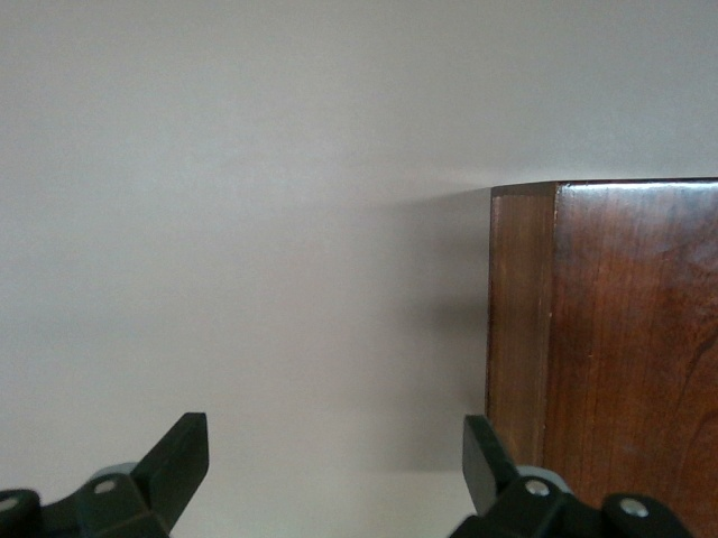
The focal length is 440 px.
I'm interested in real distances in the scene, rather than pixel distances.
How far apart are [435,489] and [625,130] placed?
1.846ft

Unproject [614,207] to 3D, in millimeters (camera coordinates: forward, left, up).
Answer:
(361, -211, 55)

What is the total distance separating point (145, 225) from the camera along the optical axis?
59.7cm

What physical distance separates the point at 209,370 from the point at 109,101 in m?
0.390

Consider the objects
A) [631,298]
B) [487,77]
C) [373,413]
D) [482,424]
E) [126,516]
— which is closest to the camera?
[126,516]

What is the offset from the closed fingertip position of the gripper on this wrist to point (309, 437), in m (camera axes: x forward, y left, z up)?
(0.476, 0.069, -0.180)

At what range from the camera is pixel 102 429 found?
0.649m

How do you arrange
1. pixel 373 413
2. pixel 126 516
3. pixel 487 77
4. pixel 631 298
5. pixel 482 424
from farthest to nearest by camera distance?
pixel 373 413
pixel 487 77
pixel 631 298
pixel 482 424
pixel 126 516

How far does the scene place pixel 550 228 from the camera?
1.229 feet

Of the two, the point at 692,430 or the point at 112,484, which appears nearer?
the point at 112,484

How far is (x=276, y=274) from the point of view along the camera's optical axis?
601mm

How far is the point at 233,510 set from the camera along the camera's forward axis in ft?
2.180

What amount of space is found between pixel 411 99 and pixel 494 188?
0.157m

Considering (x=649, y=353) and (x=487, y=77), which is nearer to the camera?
(x=649, y=353)

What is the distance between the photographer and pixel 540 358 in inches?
15.88

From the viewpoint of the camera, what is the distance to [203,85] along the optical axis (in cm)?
56.4

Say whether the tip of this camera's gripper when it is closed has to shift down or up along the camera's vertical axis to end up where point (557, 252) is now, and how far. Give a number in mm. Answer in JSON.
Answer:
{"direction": "up", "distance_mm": 80}

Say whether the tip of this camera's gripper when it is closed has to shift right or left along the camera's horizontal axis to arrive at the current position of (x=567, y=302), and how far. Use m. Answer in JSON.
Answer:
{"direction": "right", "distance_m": 0.187}

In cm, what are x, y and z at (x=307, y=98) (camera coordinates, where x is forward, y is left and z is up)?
(56.2, 7.1, 22.8)

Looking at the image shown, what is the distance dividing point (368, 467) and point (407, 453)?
0.207 ft

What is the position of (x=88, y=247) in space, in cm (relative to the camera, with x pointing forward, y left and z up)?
(60.5, 38.5, 3.7)

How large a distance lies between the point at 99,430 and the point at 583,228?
2.315 feet

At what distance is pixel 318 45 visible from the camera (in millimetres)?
551

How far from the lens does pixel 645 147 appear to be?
55.5 centimetres

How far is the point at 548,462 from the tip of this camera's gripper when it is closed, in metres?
0.318

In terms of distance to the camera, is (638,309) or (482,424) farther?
(638,309)

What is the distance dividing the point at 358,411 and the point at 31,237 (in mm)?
524
